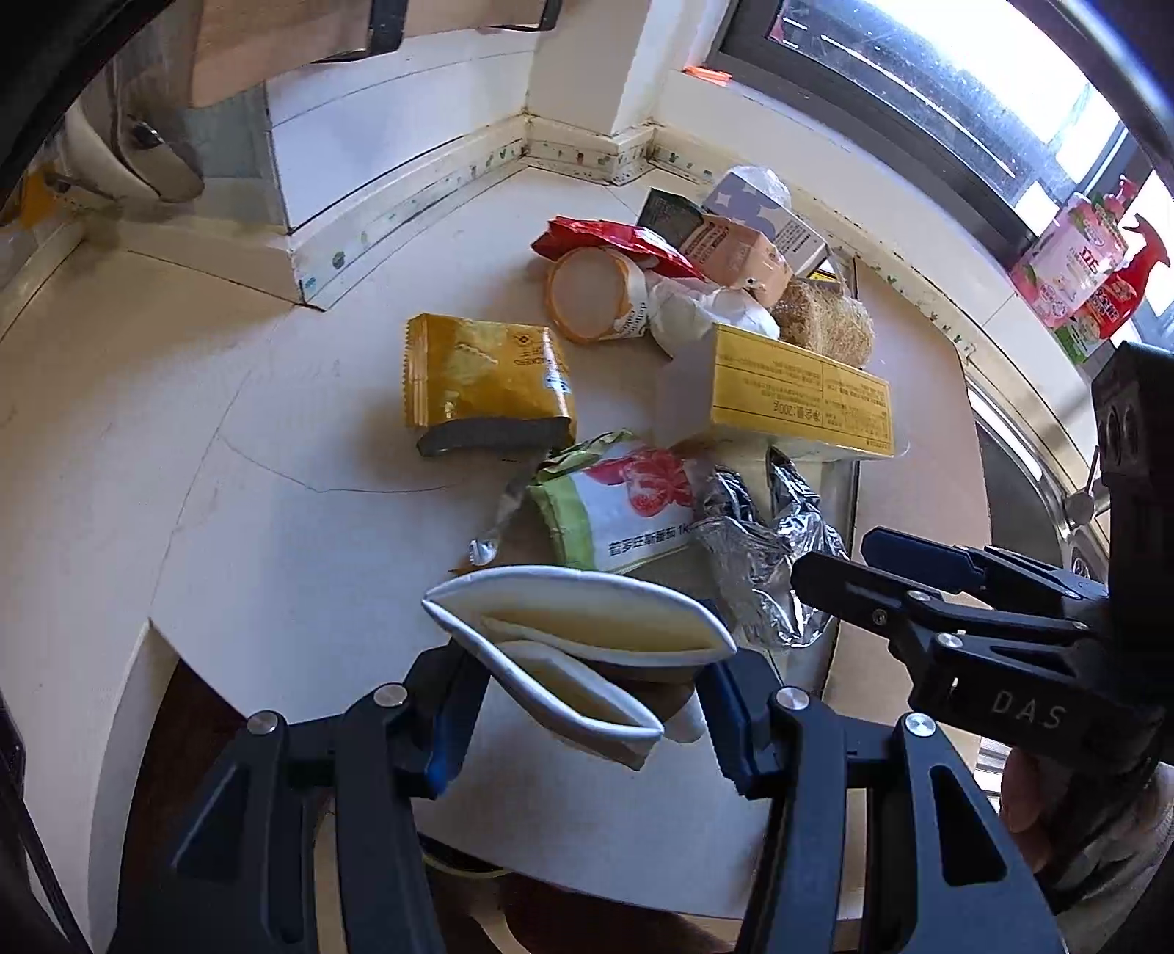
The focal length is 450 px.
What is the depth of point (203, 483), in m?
0.157
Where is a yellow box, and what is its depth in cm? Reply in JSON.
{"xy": [735, 382], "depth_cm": 16.1}
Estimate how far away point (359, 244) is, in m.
0.225
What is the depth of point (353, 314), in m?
0.214
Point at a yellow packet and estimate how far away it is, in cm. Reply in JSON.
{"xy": [478, 382], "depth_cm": 17.1}
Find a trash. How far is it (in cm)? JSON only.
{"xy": [752, 551], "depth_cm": 16.3}
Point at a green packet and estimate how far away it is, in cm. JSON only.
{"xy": [613, 498], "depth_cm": 16.4}
